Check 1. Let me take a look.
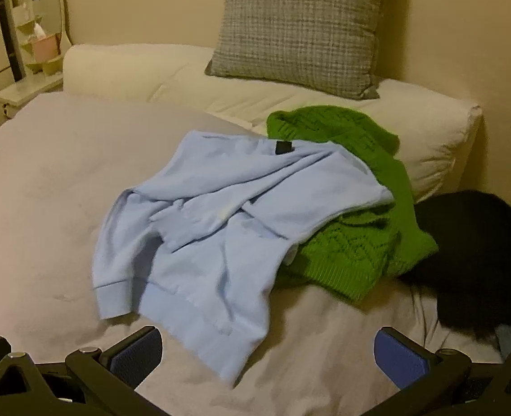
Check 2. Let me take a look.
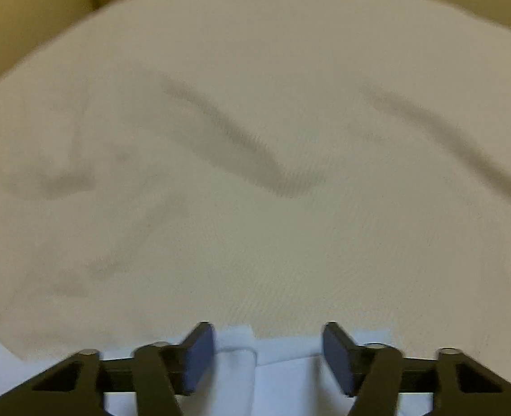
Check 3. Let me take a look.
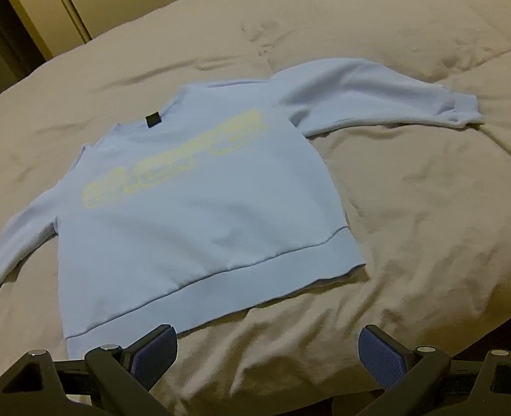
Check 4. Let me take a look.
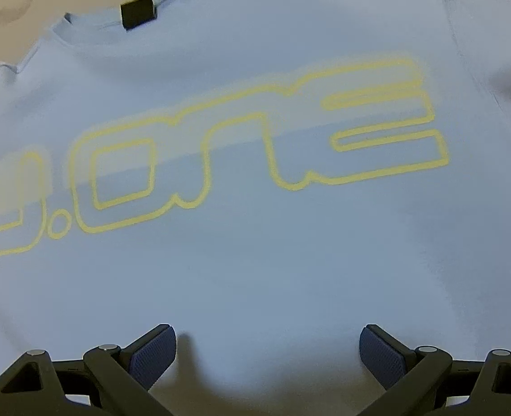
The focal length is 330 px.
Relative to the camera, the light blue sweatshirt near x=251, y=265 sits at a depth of 16 centimeters.
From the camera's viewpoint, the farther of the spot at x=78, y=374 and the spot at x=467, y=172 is the spot at x=467, y=172.
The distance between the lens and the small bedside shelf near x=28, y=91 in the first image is 118 centimeters.
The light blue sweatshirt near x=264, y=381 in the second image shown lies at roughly 13 centimeters from the camera.
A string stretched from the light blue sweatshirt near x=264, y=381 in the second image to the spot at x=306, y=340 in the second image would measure 3 centimeters.
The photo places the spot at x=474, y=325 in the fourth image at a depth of 13 centimeters.
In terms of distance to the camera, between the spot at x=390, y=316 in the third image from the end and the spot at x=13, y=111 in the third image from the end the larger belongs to the spot at x=13, y=111 in the third image from the end.
